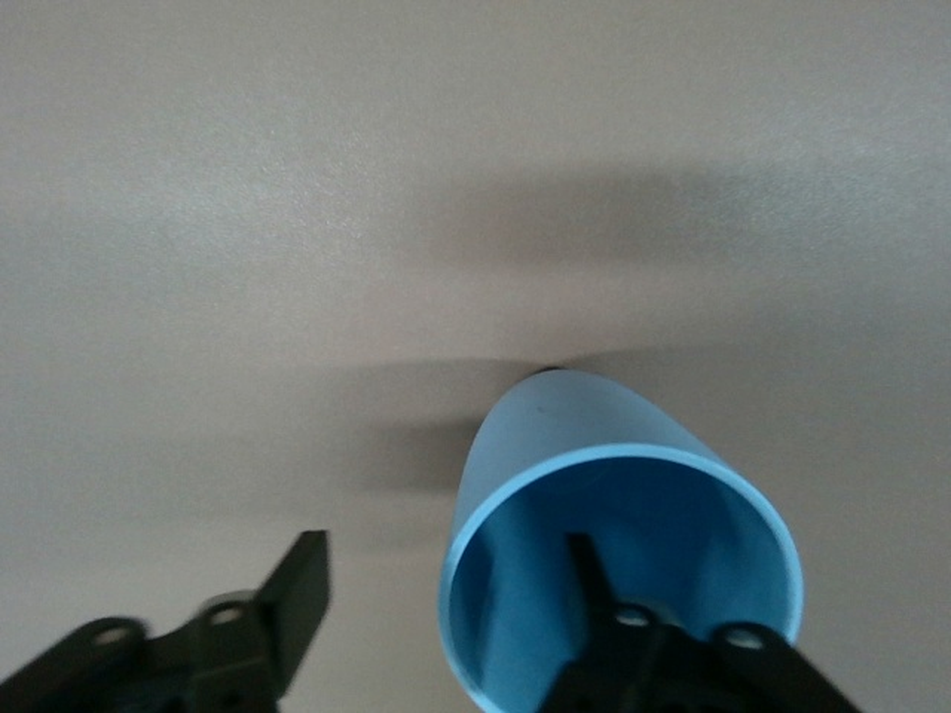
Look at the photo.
[request] do i go right to grab the blue cup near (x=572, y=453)? (Y/N)
[reply] Y
[request] Based on the wrist camera, what up or down move of the end effector aligns it with the blue cup (cm)? Roughly is fine.
[reply] up 5 cm
